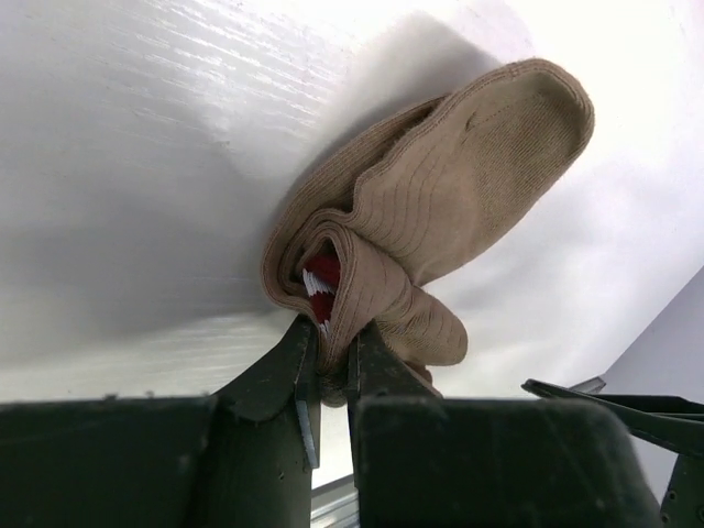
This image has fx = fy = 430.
Depth check: which is nearer the camera, pixel 230,362 or the maroon-and-white striped cuff near 320,274? -> The maroon-and-white striped cuff near 320,274.
whether pixel 448,292 is farther from the viewer than the taupe-brown ribbed ankle sock near 462,188
True or false? -> True.
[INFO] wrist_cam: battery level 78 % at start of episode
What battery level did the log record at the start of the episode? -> 78 %
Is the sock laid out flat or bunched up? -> Bunched up
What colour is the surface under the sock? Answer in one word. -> White
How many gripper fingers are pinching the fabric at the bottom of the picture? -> There are two fingers pinching the fabric.
